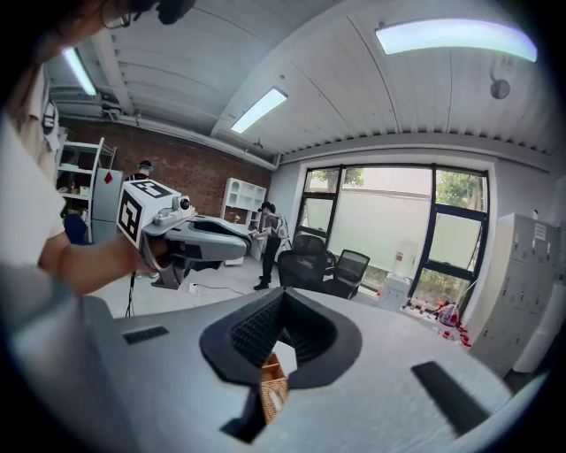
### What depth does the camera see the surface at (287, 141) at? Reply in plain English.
Measured from the camera, the surface at (287, 141) is 271 cm away.

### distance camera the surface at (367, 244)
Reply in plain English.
From where the picture was taken, the surface at (367, 244) is about 217 cm away.

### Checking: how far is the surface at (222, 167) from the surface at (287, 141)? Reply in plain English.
As the crow flies, the surface at (222, 167) to the surface at (287, 141) is 169 cm.

